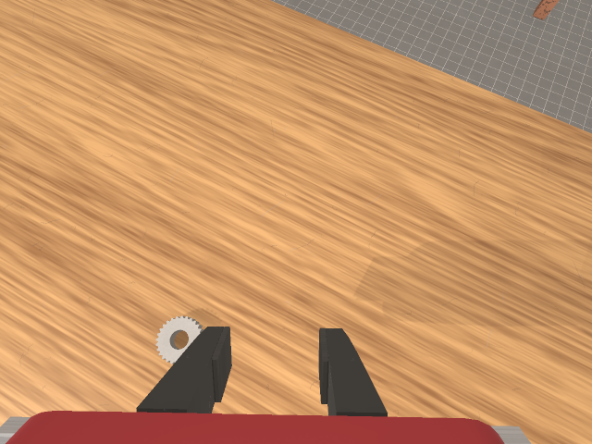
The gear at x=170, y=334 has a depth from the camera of 18 cm.
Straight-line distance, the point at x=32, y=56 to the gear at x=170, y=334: 23 cm.
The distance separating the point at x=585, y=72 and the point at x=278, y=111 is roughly 140 cm.
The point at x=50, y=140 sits 23 cm from the camera.
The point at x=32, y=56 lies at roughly 25 cm from the camera.
